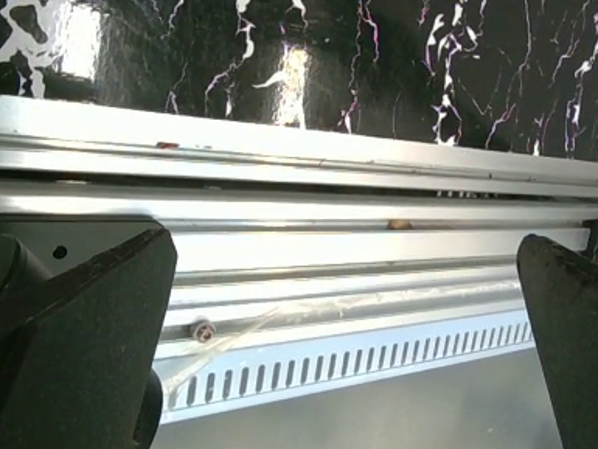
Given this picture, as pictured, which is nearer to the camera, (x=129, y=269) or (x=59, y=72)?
(x=129, y=269)

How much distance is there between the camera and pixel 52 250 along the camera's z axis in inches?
11.25

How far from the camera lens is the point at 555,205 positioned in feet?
1.67

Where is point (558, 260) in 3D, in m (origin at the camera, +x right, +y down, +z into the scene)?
(0.054, 0.008, 0.123)

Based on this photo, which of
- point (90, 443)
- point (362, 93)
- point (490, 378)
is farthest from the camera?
point (490, 378)

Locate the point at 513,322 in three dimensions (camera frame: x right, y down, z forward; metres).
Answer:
(0.184, 0.084, 0.512)

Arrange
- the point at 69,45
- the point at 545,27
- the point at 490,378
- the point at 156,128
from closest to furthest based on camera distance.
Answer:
the point at 69,45
the point at 156,128
the point at 545,27
the point at 490,378

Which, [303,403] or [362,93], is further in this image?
[303,403]

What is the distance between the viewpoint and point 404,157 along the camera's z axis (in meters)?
0.40

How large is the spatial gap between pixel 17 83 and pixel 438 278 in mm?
303

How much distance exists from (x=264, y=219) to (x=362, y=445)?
0.20 m

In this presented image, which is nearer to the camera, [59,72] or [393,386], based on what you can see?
[59,72]

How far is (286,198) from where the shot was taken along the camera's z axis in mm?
357

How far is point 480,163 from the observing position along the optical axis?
439 mm

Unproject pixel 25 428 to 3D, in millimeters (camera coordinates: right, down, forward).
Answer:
(-38, 28, 90)

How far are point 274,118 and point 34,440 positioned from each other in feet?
0.85

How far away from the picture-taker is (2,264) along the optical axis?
0.16m

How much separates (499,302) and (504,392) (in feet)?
0.31

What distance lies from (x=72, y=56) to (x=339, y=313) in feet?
0.73

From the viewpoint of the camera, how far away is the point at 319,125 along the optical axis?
0.35 metres

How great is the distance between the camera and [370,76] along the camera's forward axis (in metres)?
0.36

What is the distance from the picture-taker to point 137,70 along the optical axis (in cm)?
28.9

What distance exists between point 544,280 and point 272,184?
0.24 m
